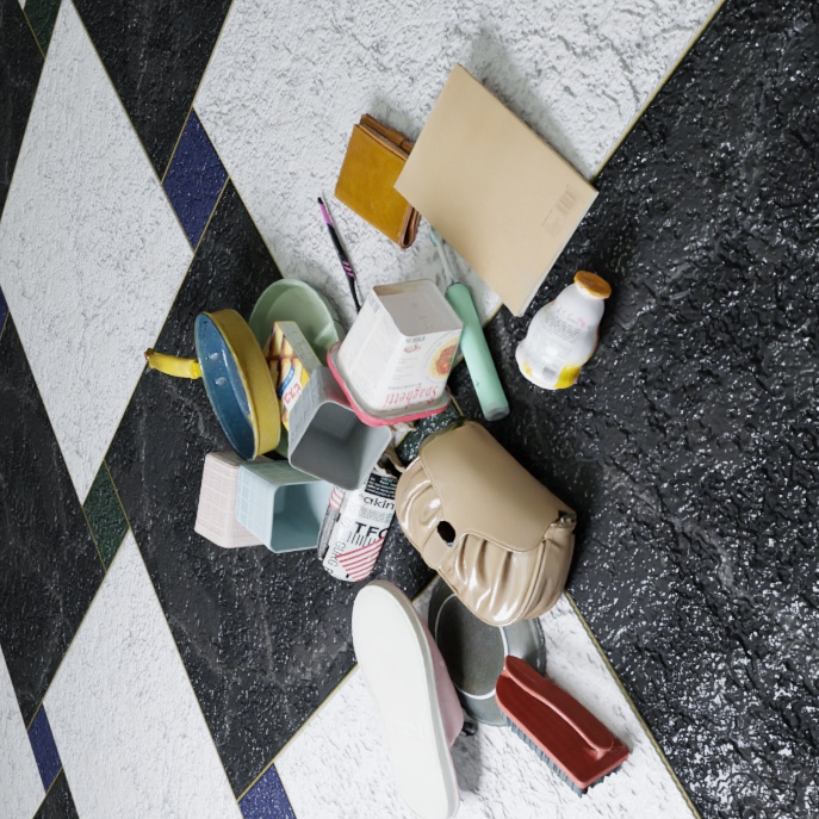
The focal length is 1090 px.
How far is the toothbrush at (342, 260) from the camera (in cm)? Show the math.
Edge pixels: (321, 197), (361, 307)
Physical size across the view ≈ 13.9 cm
Size in the image = √((361 − 321)² + (307 − 197)²) = 117 px
Depth = focal length × physical size ÷ size in the image = 1090 × 13.9 ÷ 117 = 129.5 cm
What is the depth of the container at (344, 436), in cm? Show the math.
Edge pixels: (293, 405), (380, 458)
Physical size across the view ≈ 11.3 cm
Size in the image = √((380 − 293)² + (458 − 405)²) = 102 px
Depth = focal length × physical size ÷ size in the image = 1090 × 11.3 ÷ 102 = 120.8 cm
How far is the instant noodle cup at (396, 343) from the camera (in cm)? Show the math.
Edge pixels: (393, 283), (393, 424)
Physical size across the view ≈ 14.7 cm
Size in the image = 424 − 283 = 141 px
Depth = focal length × physical size ÷ size in the image = 1090 × 14.7 ÷ 141 = 113.6 cm
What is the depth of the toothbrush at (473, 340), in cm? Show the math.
Edge pixels: (453, 277), (497, 421)
Physical size across the view ≈ 15.5 cm
Size in the image = √((497 − 453)² + (421 − 277)²) = 151 px
Depth = focal length × physical size ÷ size in the image = 1090 × 15.5 ÷ 151 = 111.9 cm
